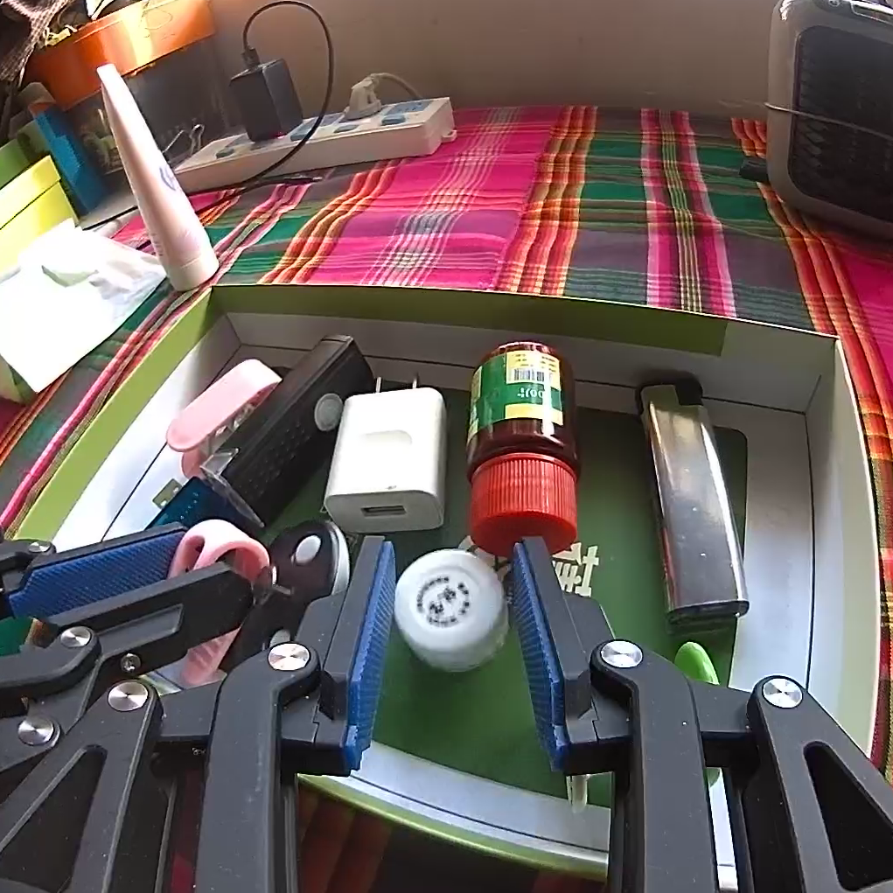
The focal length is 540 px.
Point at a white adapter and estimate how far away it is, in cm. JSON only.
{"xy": [390, 449], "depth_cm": 15.3}
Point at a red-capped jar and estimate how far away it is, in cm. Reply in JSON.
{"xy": [521, 436], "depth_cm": 13.6}
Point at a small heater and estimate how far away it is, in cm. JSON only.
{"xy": [852, 86], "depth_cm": 17.3}
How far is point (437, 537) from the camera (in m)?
0.15
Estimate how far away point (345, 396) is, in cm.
18.0
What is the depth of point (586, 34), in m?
0.38
